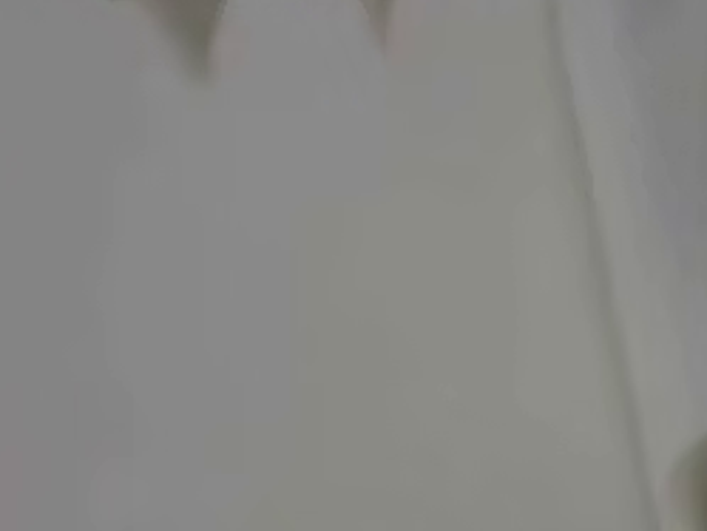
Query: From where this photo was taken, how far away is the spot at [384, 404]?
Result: 24.0 inches
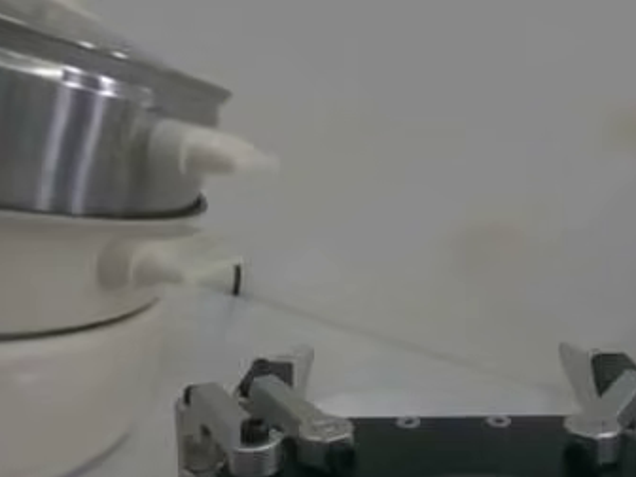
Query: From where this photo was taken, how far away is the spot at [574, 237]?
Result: 26.3 inches
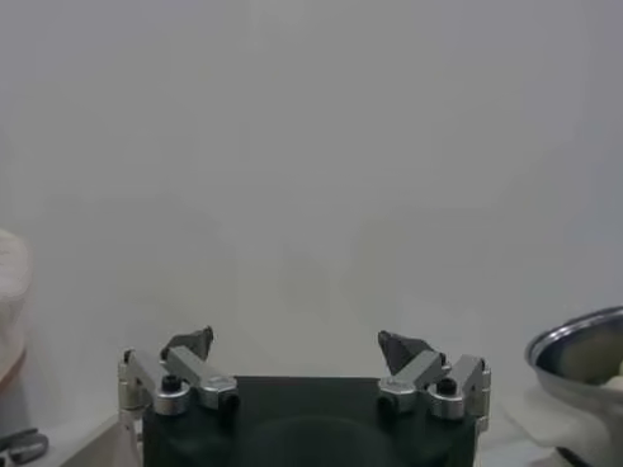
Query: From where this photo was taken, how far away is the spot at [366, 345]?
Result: 27.2 inches
